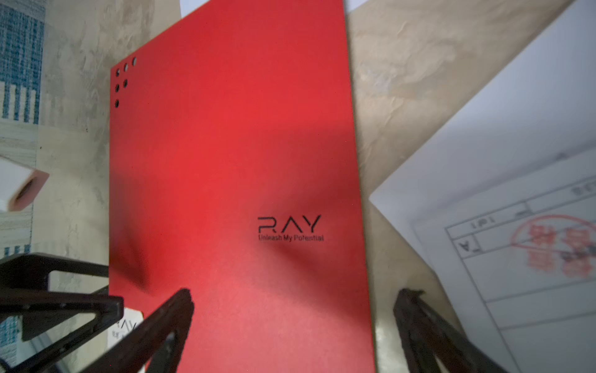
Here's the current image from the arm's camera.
What is the remaining forward travel for the fingers to reach the red cover near (232, 144)?
A) 1.5 centimetres
B) 8.1 centimetres
C) 2.6 centimetres
D) 4.6 centimetres
Answer:
B) 8.1 centimetres
Is the drawing sheet near (510, 245) to the gripper's left or to its right?
A) right
B) left
Answer:
A) right
Say whether the red cover near (232, 144) is left of the gripper.
A) Yes
B) No
Answer:
A) Yes
In camera terms, does the TCP go up or down to point at the red cover near (232, 144)?
A) down
B) up
Answer:
B) up
